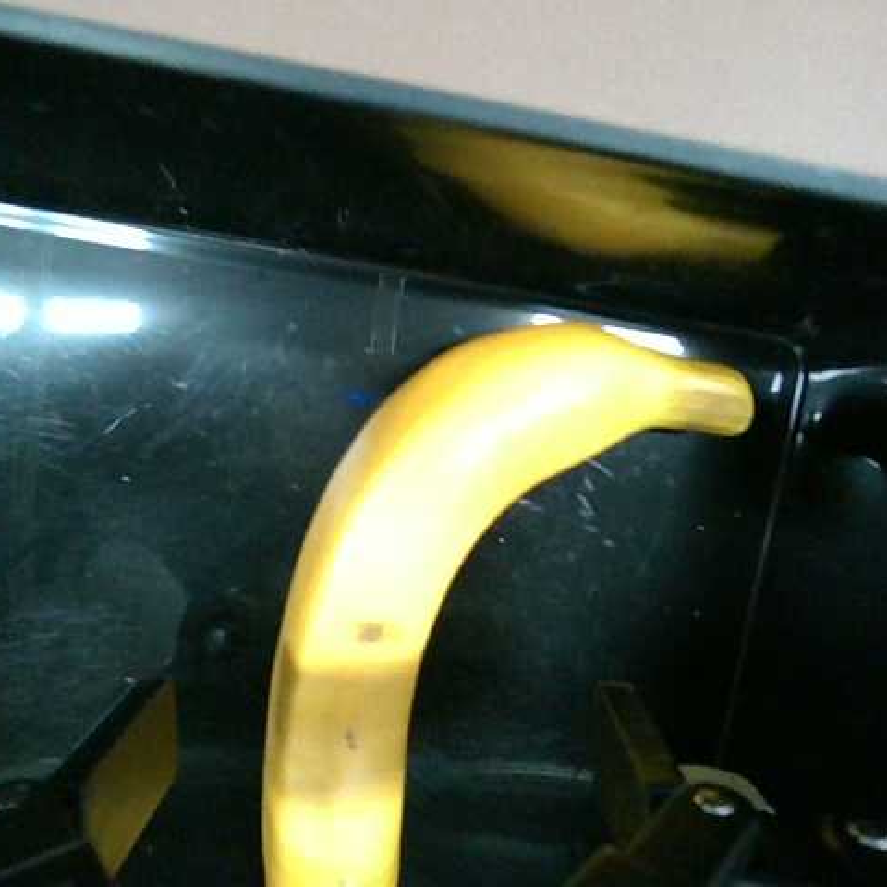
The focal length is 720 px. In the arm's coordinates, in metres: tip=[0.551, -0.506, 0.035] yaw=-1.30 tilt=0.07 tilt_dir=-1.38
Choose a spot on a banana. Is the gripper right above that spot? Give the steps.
Banana: at (388, 612)
Spot straight below the gripper: (384, 722)
Error right in the image ~ 0.001 m
Error up in the image ~ 0.027 m
Image right, in the arm's axes = (cos(yaw), sin(yaw)) = (cos(-1.30), sin(-1.30)) = (0.267, -0.964)
Image up, in the arm's axes = (-sin(yaw), cos(yaw)) = (0.964, 0.267)
Move = error right * image right + error up * image up = 0.001 * (0.267, -0.964) + 0.027 * (0.964, 0.267) = (0.026, 0.006) m
Target = tip + move = (0.551, -0.506) + (0.026, 0.006) = (0.577, -0.500) m
Distance to move = sqrt(0.026**2 + 0.006**2) = 0.027 m
Lined up (within 0.02 m)? 0.027 >= 0.02, so no
